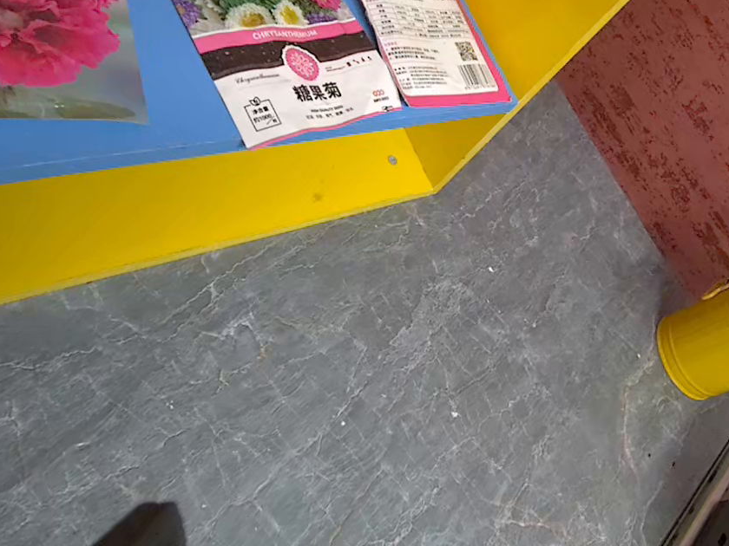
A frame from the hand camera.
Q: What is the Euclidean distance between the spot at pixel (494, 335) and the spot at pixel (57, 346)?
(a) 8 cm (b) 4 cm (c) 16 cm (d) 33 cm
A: (d) 33 cm
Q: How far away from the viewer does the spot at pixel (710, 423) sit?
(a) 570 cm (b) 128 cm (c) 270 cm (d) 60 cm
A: (d) 60 cm
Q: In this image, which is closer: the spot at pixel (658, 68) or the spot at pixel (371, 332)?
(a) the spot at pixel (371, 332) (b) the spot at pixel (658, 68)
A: (a) the spot at pixel (371, 332)
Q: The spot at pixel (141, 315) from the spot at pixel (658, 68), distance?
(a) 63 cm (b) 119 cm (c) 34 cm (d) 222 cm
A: (a) 63 cm
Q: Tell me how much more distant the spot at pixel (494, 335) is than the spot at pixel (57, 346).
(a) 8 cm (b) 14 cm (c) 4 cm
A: (b) 14 cm
